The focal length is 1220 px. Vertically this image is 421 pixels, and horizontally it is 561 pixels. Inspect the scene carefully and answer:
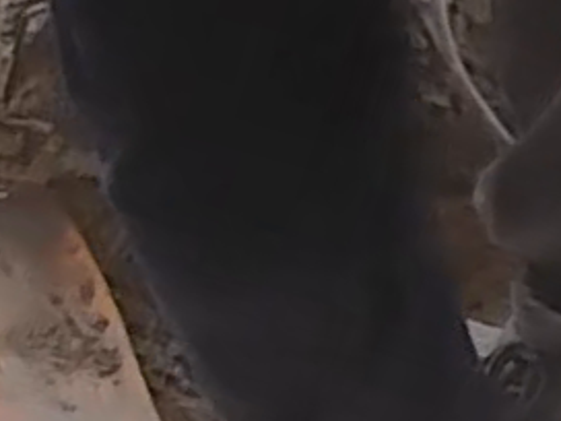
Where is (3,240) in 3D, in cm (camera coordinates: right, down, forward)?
(-21.4, 2.3, 93.6)

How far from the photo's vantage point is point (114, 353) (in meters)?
0.887

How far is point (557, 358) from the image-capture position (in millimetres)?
688

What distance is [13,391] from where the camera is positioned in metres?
0.870

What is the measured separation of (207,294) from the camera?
336 millimetres

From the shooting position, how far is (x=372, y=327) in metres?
0.340

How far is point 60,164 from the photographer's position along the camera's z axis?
3.115ft

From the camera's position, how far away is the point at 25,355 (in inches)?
35.31

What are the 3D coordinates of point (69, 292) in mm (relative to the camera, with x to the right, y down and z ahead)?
(-160, 62, 918)

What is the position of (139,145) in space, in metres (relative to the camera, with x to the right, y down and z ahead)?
(-0.036, -0.016, 0.311)

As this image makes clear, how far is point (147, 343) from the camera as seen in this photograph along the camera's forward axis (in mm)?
896

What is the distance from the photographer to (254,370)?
344 millimetres

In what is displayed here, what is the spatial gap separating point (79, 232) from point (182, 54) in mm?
639
